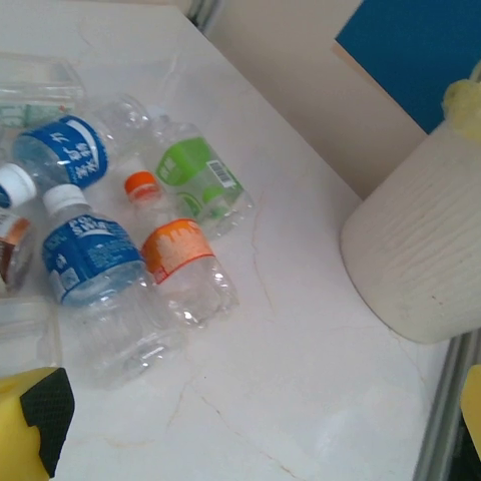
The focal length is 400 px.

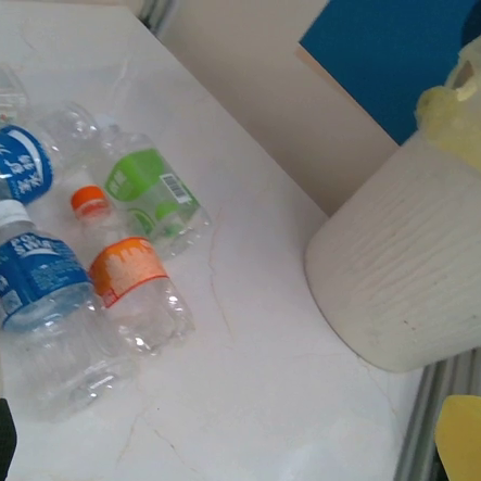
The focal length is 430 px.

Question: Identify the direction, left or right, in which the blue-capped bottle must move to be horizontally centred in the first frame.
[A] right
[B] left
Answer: [A] right

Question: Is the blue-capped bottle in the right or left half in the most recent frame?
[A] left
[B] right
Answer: [A] left

